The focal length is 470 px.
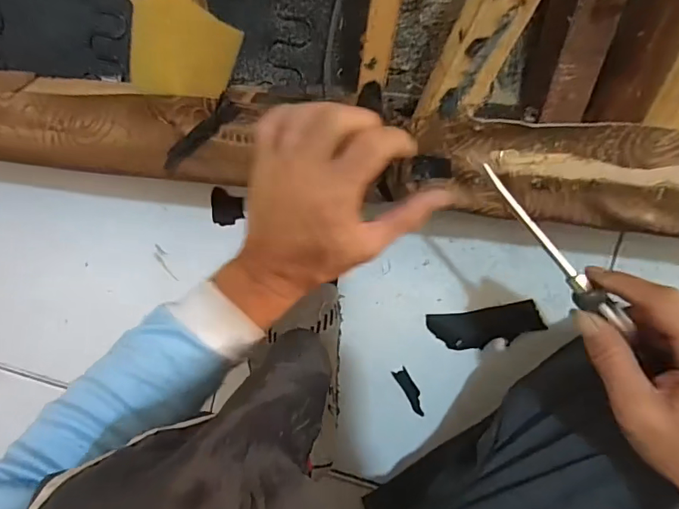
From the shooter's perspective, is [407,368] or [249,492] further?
[407,368]

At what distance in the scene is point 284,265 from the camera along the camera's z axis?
0.33m

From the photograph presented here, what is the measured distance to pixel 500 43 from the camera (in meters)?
0.31

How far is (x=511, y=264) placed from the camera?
560mm

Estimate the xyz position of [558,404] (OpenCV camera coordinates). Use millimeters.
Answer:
(190, 132, 445)

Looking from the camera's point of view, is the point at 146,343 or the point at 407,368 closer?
the point at 146,343

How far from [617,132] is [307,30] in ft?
0.94

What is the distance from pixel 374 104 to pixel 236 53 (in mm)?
113

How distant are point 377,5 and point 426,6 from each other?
0.474ft

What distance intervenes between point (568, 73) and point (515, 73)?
65mm

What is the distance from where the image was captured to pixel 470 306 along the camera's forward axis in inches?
22.01

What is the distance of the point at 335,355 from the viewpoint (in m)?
0.54

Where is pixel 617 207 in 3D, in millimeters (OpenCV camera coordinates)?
(211, -37, 391)

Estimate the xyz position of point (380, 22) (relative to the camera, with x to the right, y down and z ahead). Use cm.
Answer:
(2.6, -15.8, 32.1)

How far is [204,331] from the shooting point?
32.4 cm

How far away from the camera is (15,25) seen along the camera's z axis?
472 millimetres

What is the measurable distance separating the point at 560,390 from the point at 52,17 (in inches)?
24.66

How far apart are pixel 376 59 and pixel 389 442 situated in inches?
17.19

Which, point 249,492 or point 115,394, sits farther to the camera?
point 115,394

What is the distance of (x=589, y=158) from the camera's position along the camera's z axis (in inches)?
14.98

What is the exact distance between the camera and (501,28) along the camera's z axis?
0.30 metres

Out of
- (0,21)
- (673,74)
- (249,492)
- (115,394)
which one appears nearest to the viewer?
(249,492)

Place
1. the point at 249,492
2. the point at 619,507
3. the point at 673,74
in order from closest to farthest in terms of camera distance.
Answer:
the point at 249,492, the point at 673,74, the point at 619,507
